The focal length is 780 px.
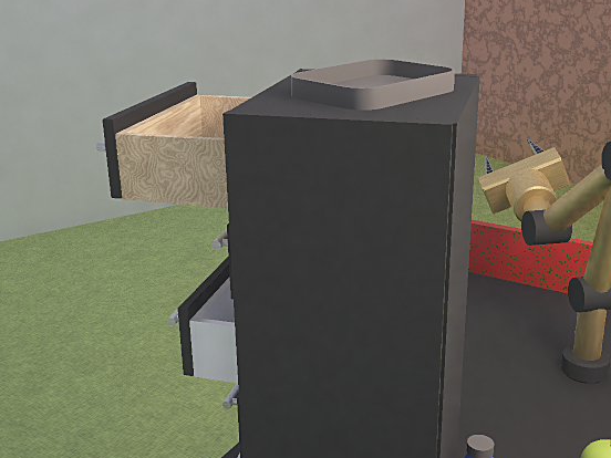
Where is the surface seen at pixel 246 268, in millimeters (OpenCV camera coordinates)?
(-59, 39, 773)

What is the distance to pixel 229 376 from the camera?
85.5cm

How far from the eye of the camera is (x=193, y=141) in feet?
2.51

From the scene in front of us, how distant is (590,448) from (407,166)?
0.53 meters

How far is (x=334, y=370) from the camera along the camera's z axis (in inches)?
30.92

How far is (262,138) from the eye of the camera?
2.357 ft

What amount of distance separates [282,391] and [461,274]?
0.759 feet

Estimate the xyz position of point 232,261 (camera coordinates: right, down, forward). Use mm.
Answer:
(-72, 32, 775)

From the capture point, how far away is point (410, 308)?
0.74 meters

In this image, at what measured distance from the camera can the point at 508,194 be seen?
133.4 centimetres

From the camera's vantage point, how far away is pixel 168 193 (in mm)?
795

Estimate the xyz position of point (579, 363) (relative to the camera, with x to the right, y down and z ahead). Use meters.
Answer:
(0.430, 0.211, 1.229)

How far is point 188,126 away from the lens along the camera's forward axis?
3.066 ft

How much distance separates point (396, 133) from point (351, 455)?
35.0cm

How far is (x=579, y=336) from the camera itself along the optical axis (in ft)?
4.04

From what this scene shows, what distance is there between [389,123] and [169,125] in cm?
30.9
